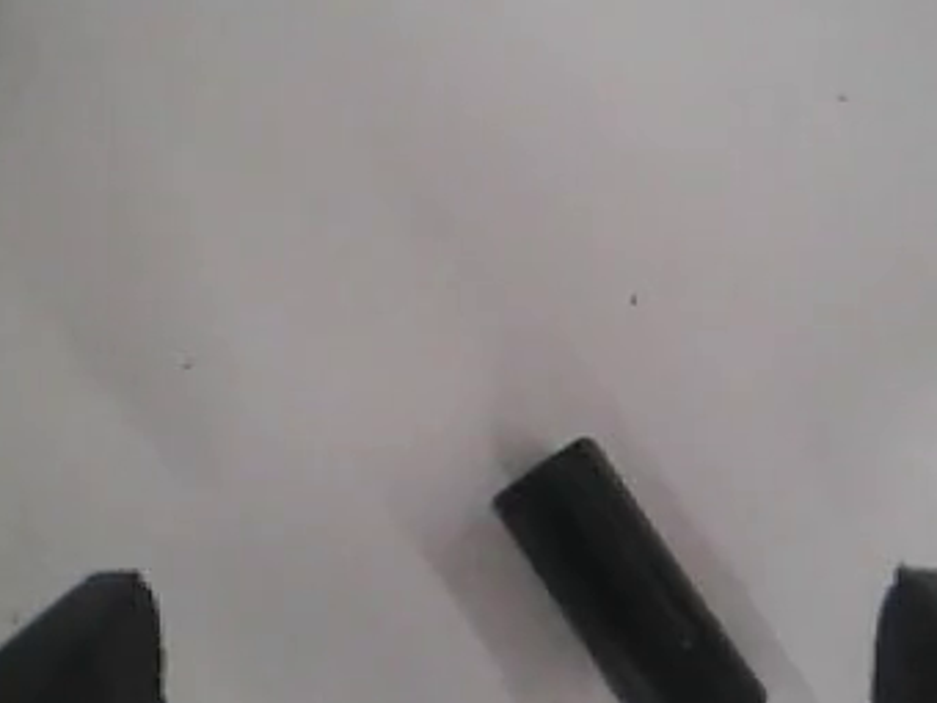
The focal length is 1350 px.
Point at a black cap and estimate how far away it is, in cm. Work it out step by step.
Location: (684, 685)
Edges: (582, 637), (682, 569)
Span in the image = sqrt((682 - 582)^2 + (637 - 569)^2) = 121 px
Actual span: about 1.4 cm
Depth = focal length * actual span / span in the image = 1350 * 1.4 / 121 = 15.6 cm
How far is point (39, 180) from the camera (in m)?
0.179
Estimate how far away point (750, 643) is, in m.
0.168
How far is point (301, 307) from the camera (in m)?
0.180
